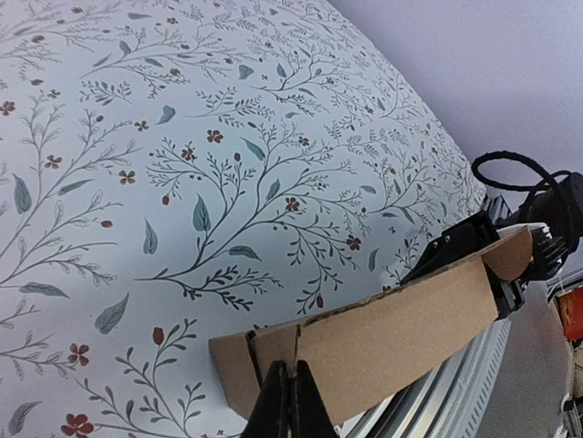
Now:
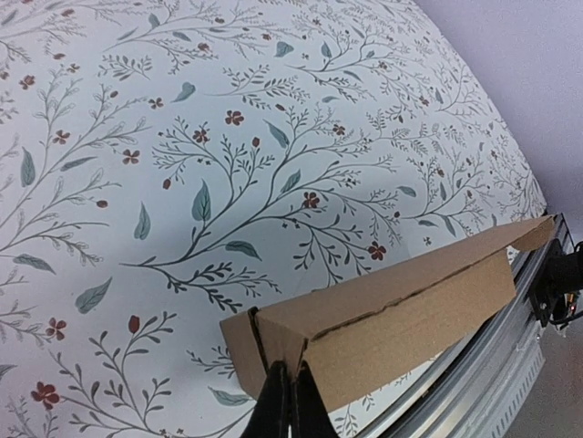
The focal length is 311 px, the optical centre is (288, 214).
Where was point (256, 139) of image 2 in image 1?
[237, 154]
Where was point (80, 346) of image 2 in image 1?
[107, 367]
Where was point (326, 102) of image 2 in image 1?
[289, 118]
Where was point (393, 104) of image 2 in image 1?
[344, 115]
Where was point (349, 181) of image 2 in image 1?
[320, 185]
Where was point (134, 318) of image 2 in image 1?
[157, 330]
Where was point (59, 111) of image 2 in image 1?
[47, 137]
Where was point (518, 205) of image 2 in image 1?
[462, 192]
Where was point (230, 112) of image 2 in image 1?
[210, 131]
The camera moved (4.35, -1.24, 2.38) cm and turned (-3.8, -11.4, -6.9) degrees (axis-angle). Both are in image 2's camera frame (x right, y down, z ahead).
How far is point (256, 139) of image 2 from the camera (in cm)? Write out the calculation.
Same point in image 1: (237, 154)
Lens distortion: small
With the camera's turn undone = (237, 154) rotated by (3.8, 11.4, 6.9) degrees = (308, 131)
Parallax in x = 308 - 256 = 52 px
Pixels from centre = 308 - 288 = 20 px
Depth = (focal length * move right - pixels from centre * move ahead) / parallax = (311 * 4.35 - 20 * 2.38) / 52 = (1352.85 - 47.6) / 52 = 1305.25 / 52 = 25.1 cm
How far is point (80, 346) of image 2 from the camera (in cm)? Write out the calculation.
Same point in image 1: (107, 367)
Lens distortion: too large to triangulate
Depth ~ 15.4 cm
